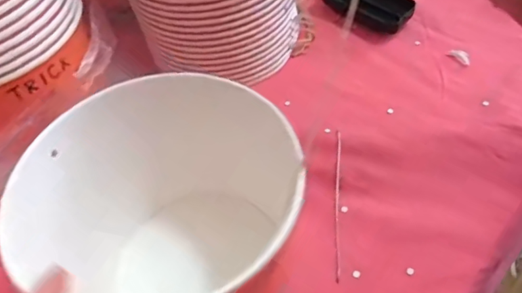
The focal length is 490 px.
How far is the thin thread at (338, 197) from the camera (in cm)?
41.7
